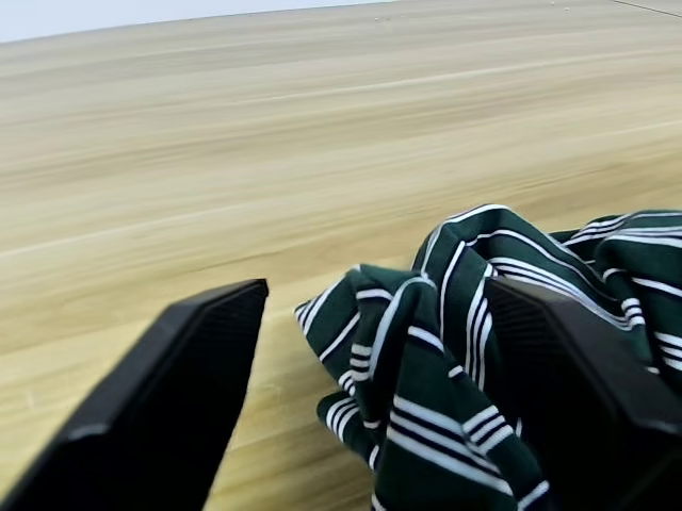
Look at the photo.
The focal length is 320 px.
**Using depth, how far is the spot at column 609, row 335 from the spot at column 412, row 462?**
2.1 inches

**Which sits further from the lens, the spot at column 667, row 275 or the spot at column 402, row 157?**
the spot at column 402, row 157

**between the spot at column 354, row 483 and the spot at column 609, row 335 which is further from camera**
the spot at column 354, row 483

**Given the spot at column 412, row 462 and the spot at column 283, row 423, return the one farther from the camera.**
the spot at column 283, row 423

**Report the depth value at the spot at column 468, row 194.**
8.7 inches

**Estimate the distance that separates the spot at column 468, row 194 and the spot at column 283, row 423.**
7.2 inches

